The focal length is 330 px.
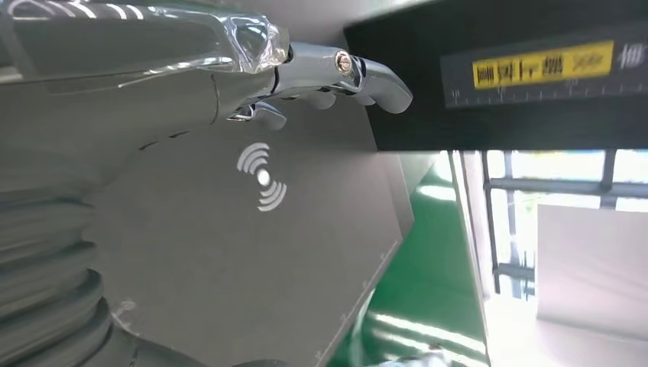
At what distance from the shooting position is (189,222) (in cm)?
21.3

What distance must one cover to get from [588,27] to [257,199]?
27.2 cm

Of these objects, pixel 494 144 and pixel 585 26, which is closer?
pixel 585 26

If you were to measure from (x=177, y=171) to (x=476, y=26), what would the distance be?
0.26 m

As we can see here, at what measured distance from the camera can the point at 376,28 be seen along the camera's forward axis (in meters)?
0.32

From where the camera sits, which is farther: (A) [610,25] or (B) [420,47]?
(B) [420,47]

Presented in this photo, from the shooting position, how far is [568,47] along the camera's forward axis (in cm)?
24.2

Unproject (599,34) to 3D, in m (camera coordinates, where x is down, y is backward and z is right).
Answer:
(-0.107, -0.228, 0.192)

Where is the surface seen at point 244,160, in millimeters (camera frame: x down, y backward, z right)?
(-20, -253, -62)

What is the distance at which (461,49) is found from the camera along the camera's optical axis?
11.24 inches

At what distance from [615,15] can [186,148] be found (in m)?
0.30

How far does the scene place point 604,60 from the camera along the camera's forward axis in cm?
23.4

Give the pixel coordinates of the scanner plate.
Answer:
[230, 253]

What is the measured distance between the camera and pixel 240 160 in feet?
0.82

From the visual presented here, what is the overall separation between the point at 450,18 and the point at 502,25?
0.04 metres

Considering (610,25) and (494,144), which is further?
(494,144)

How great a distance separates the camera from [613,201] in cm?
220.1

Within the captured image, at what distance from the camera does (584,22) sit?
229mm
